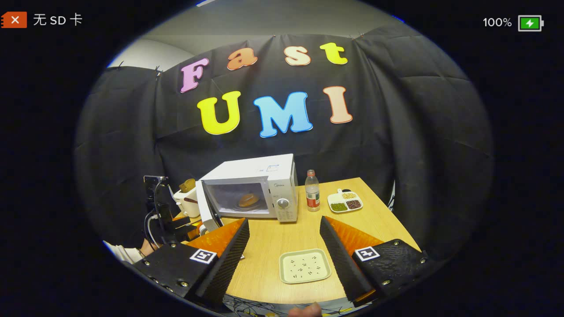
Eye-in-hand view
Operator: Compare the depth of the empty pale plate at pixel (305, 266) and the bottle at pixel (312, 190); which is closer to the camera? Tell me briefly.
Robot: The empty pale plate, by the look of it.
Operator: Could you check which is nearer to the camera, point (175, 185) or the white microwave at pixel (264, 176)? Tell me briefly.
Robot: The white microwave at pixel (264, 176) is closer to the camera.
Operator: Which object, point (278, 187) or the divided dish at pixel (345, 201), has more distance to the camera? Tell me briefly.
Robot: The divided dish at pixel (345, 201) is more distant.
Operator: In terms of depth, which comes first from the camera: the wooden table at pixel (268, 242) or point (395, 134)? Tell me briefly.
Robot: The wooden table at pixel (268, 242) is in front.
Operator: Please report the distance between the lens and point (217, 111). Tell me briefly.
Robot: Around 80.2 cm.
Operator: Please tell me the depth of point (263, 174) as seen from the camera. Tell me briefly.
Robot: 51.6 cm.
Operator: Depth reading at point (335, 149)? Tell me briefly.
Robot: Depth: 84.9 cm.
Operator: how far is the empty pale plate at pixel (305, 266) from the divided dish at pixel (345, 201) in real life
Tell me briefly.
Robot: roughly 38.1 cm
